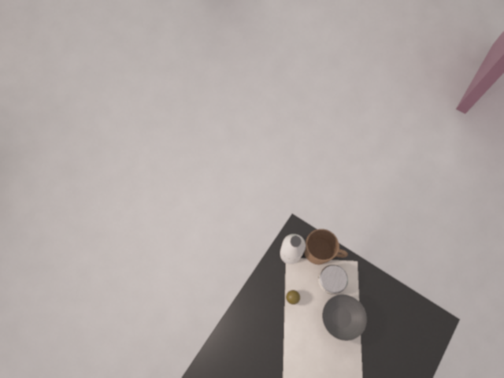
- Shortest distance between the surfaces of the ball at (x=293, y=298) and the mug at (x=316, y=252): 0.098 m
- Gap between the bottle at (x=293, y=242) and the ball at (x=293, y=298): 0.079 m
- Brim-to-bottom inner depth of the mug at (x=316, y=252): 0.083 m
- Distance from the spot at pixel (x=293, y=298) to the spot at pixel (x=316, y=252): 0.165 m
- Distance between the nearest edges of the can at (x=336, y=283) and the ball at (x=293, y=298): 0.069 m
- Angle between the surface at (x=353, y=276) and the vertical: 89°
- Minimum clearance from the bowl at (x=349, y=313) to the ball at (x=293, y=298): 0.070 m
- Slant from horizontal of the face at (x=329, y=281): 0°
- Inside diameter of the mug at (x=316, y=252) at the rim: 0.089 m
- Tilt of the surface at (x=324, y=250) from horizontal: 0°
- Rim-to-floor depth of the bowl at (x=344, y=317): 0.032 m
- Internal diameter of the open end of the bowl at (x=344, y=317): 0.124 m
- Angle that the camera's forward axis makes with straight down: 21°
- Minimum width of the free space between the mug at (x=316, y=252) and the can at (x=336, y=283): 0.008 m
